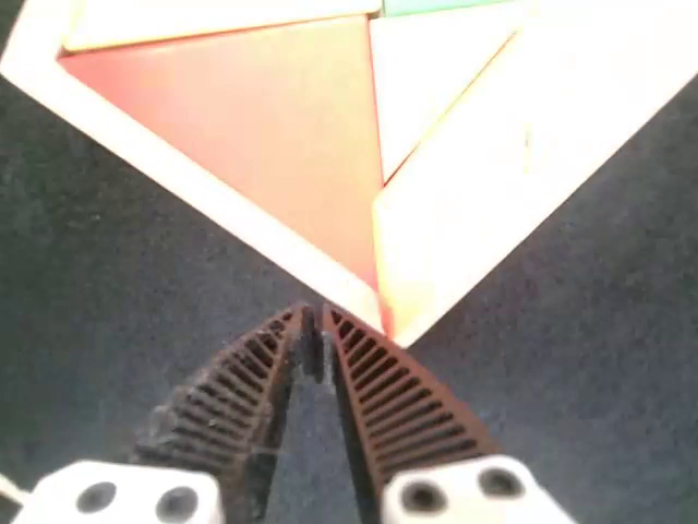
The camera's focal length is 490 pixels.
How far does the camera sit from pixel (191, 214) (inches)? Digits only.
5.2

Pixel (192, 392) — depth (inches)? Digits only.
3.7

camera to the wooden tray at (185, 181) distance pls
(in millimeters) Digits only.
124

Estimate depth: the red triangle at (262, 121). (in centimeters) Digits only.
11.6

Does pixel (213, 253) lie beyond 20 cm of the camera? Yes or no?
no

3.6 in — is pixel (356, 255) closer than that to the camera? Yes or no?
no

